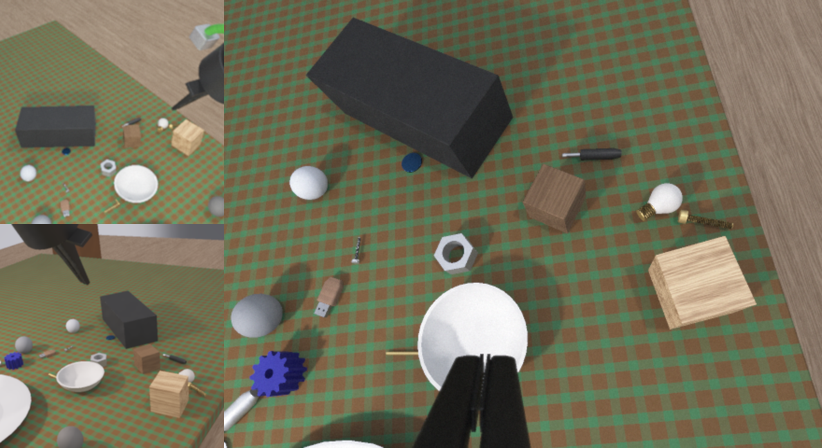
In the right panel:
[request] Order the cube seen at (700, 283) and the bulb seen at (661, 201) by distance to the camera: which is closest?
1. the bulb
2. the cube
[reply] 2
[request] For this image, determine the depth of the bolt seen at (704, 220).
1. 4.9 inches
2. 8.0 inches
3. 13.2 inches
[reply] 3
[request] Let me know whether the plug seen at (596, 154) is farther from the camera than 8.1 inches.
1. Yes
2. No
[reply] 1
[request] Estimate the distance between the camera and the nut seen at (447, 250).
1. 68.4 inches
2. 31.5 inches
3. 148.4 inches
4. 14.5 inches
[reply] 4
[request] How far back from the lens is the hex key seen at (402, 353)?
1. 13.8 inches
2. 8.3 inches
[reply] 1
